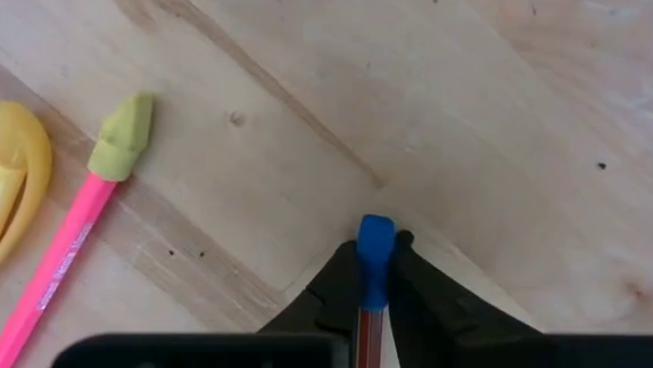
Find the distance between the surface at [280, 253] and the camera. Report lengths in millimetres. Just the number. 102
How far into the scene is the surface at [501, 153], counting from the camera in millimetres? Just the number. 91
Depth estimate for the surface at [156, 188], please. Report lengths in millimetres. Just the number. 100
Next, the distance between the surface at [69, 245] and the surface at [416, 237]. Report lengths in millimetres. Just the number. 96
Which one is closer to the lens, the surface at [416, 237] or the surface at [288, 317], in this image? surface at [288, 317]
